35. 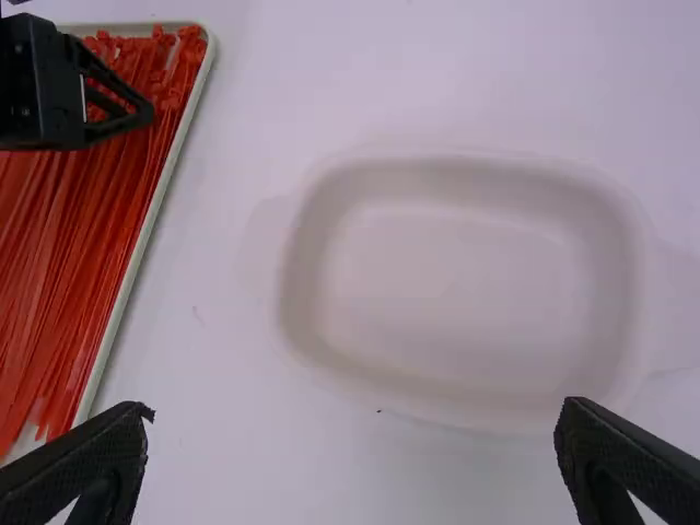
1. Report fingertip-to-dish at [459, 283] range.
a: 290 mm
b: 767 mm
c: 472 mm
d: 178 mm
d
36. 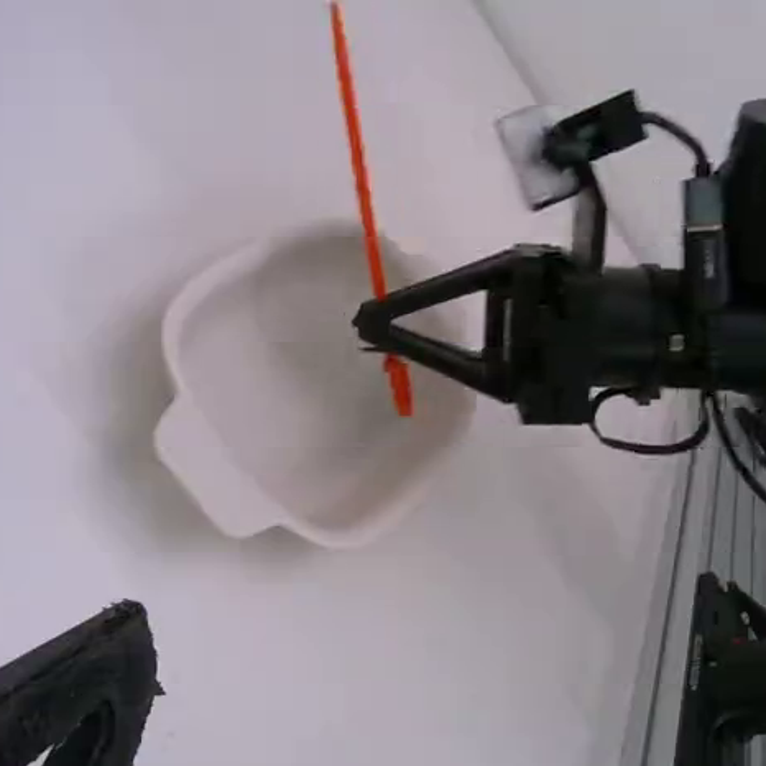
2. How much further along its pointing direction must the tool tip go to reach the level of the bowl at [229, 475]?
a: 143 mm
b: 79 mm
a
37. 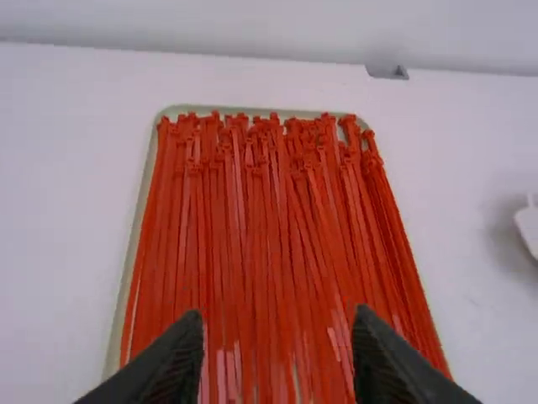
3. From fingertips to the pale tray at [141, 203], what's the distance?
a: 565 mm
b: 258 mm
b
